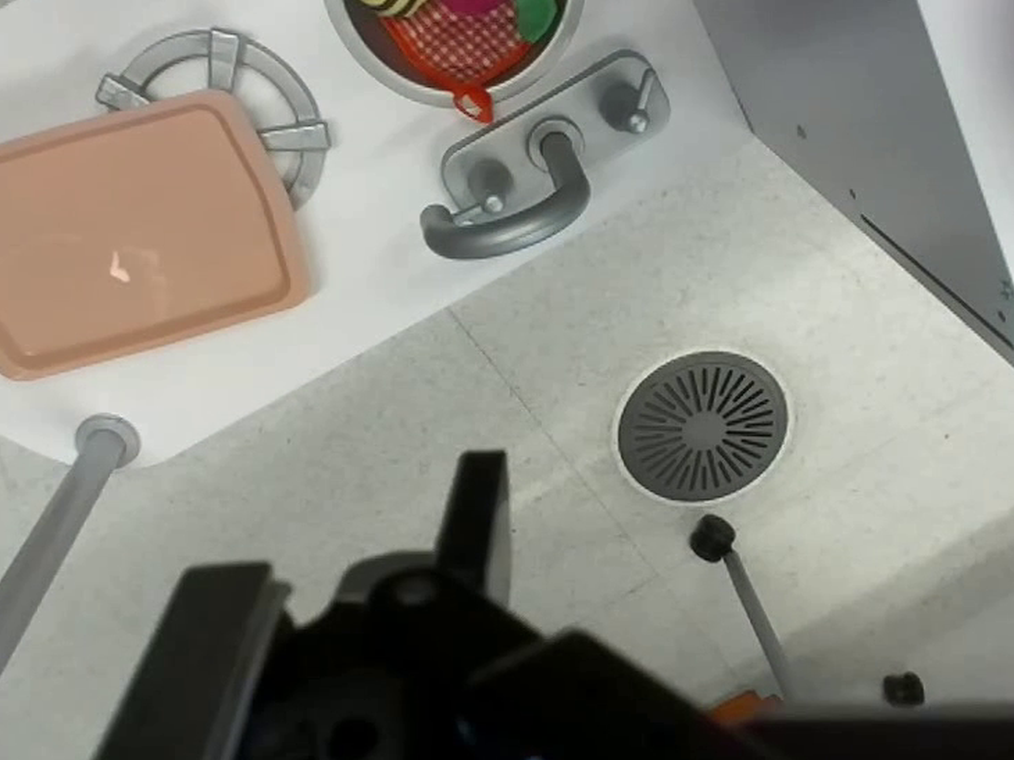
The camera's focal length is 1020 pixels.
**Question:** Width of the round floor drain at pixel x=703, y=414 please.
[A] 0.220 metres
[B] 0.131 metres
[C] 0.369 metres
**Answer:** A

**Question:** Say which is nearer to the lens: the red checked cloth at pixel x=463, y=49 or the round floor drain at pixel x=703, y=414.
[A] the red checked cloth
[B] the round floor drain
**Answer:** A

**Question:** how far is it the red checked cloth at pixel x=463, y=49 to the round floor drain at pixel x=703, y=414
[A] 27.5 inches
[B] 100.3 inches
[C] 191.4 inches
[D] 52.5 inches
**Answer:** A

